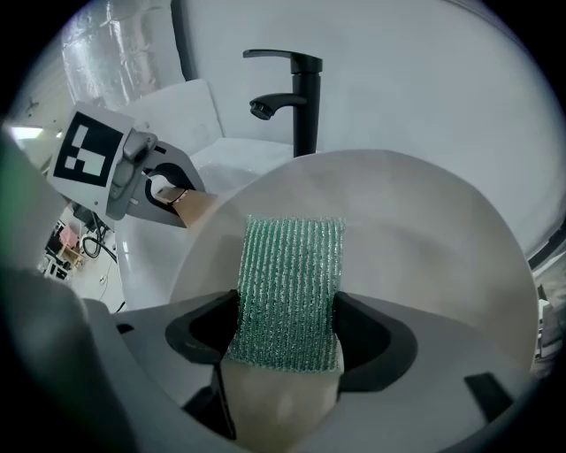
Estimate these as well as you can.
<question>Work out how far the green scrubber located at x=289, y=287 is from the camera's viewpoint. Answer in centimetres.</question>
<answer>8.4</answer>
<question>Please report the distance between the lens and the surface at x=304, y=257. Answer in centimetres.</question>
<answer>9.2</answer>
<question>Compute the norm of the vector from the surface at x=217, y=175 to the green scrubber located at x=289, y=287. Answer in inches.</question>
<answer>12.1</answer>
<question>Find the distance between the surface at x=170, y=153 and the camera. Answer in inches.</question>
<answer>4.8</answer>
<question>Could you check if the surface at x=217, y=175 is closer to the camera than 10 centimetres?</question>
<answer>no</answer>
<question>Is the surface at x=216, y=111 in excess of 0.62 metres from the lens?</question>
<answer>no</answer>
